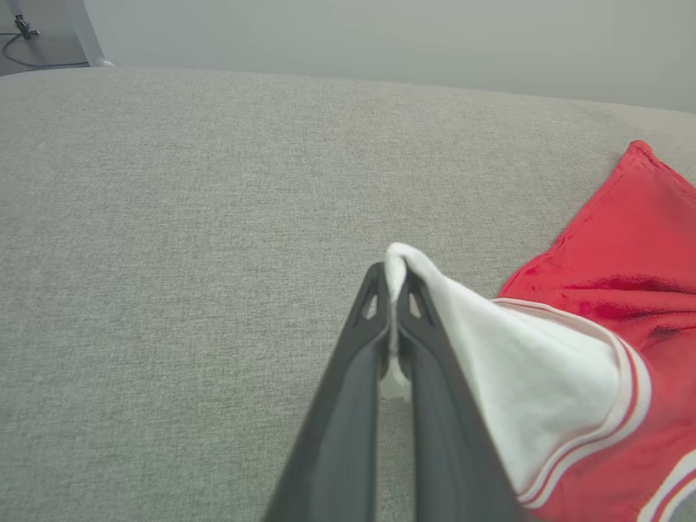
Query: Next: point (182, 352) or point (127, 159), which is closer to the camera? Reply in plain English.
Result: Point (182, 352) is closer.
Query: From where the camera is, is point (119, 346) the more distant one compared to point (208, 470)? Yes or no?
Result: Yes.
Query: quick q: point (164, 472) under 6 cm from the cam? Yes or no?
Result: No.
